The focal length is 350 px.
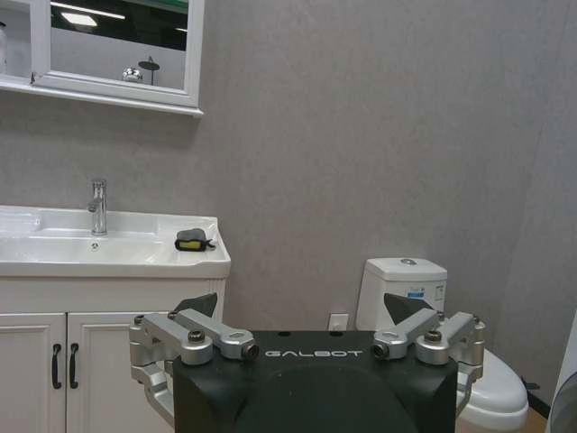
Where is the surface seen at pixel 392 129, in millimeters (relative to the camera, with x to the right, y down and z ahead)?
(467, -391, 1513)

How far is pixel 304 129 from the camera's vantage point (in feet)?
4.612

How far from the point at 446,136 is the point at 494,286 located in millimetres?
853

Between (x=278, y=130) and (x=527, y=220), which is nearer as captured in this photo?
(x=278, y=130)

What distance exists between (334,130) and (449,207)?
702mm

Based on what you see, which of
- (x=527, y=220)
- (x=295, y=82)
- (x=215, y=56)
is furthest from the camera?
(x=527, y=220)

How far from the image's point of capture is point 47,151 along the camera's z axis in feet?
3.849

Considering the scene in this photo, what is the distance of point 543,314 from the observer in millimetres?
1694

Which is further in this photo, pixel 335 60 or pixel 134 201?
pixel 335 60

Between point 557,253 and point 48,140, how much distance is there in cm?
218.2

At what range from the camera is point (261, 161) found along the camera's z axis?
1.385 meters

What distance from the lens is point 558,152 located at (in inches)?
64.98

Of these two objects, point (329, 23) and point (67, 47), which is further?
point (329, 23)

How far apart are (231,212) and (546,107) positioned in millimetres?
1616

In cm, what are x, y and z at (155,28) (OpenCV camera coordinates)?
(-41.0, -60.9, 110.5)

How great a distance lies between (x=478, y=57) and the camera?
155.6 cm

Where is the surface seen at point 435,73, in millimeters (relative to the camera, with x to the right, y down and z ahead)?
(659, -638, 1516)

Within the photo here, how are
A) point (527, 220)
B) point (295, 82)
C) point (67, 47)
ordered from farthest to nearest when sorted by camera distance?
point (527, 220) > point (295, 82) > point (67, 47)

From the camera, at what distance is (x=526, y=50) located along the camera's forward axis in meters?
1.619

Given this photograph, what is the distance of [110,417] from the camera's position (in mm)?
945

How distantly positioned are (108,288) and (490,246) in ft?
5.748

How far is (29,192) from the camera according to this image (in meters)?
1.183

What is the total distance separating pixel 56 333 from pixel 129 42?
2.879 ft
